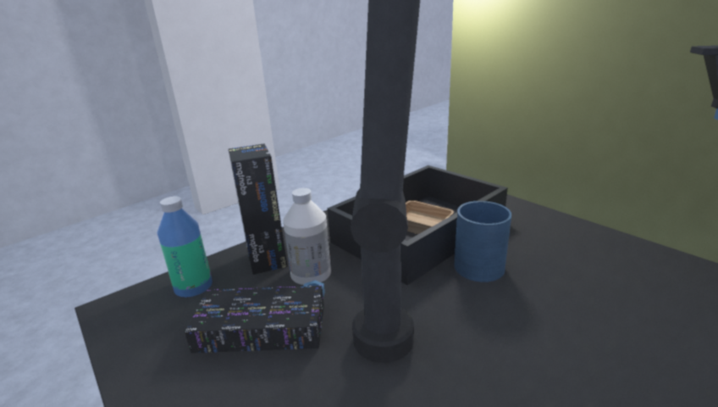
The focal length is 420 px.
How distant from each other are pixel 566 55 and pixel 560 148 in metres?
0.196

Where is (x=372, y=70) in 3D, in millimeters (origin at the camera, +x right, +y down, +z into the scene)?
(13, -127, 397)

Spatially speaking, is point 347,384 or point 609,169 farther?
point 609,169

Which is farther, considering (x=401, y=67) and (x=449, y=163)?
(x=449, y=163)

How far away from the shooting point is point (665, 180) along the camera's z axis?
782 mm

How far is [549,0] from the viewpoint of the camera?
0.842 metres

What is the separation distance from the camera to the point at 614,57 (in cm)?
78.5

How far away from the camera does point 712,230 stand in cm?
74.9

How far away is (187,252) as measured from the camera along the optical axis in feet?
2.125

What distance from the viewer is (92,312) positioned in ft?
2.146

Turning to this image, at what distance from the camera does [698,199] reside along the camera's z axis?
2.465 ft

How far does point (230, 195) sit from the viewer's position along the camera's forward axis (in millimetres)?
2805

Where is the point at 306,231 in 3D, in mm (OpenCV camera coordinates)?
(-81, 44, 648)

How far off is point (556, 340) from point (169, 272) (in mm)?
583

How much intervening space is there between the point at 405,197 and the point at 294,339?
0.455 metres

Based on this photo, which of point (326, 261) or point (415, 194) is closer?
point (326, 261)

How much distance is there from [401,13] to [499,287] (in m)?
0.460
